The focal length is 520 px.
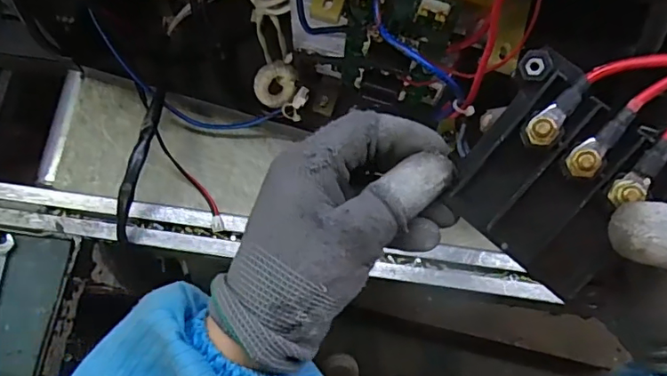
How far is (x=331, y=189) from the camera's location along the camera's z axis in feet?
0.797

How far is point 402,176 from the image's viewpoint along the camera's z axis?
24.1 centimetres

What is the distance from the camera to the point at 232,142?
52.9 cm

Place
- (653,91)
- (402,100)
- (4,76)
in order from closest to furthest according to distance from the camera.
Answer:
(653,91) < (402,100) < (4,76)

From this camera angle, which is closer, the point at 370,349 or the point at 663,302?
the point at 663,302

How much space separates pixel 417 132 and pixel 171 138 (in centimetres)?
34.3

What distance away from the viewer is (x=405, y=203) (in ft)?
0.779

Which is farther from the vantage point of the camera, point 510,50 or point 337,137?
point 510,50

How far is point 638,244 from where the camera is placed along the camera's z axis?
0.680ft

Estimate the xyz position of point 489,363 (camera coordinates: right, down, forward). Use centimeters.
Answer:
(34.8, 39.1, 117.1)

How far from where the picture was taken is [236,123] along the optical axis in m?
0.530

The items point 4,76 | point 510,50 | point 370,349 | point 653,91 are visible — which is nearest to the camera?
point 653,91

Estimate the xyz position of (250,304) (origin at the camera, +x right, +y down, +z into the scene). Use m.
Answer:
(-0.035, 0.049, 0.223)

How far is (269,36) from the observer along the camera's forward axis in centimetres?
53.5

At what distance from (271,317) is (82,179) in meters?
0.377

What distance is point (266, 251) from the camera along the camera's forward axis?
22.8cm

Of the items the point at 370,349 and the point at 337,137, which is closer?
the point at 337,137

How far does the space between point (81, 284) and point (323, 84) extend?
0.299m

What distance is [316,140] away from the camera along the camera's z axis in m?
0.245

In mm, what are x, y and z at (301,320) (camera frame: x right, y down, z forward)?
(-14, 57, 226)

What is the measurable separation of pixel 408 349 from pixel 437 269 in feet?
2.498

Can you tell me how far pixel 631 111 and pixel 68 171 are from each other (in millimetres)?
491
